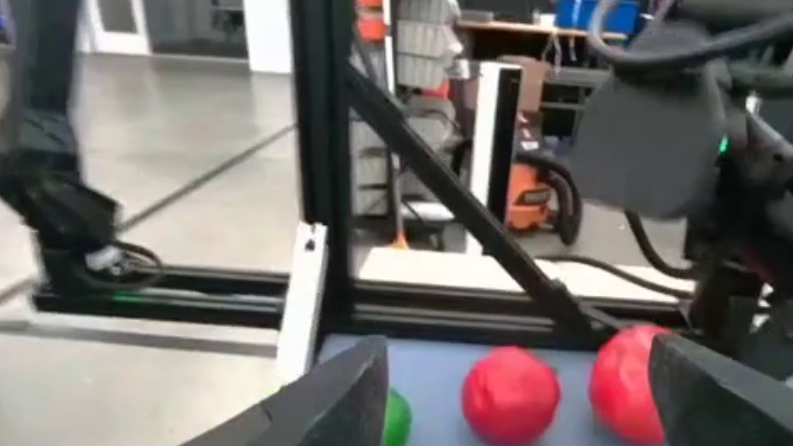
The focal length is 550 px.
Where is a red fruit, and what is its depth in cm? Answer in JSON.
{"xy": [509, 384], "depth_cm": 35.4}
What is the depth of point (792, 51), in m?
0.244
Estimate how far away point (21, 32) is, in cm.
42.0
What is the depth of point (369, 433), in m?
0.092
